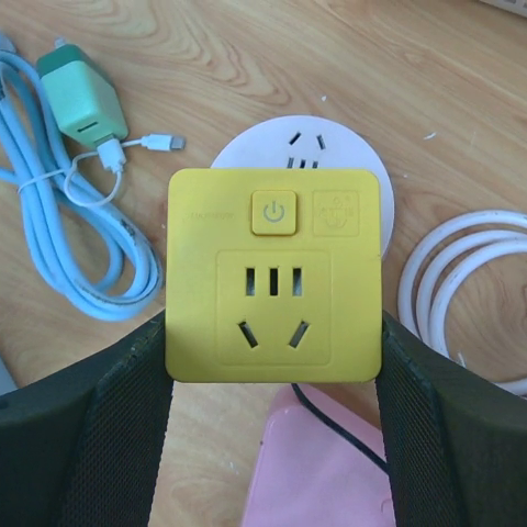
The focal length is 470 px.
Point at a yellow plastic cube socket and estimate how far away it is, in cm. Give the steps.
Position in the image: (271, 315)
Edge pixels: (167, 276), (380, 276)
Size in the image = 380 - 167 = 213 px
Actual size ≈ 5.7 cm
Distance from the camera = focal length * actual size / size in the image = 470 * 5.7 / 213 = 12.6 cm
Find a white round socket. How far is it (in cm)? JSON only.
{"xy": [294, 142], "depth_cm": 24.2}
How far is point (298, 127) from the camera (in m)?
0.243
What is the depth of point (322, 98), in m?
0.273
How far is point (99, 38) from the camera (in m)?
0.301
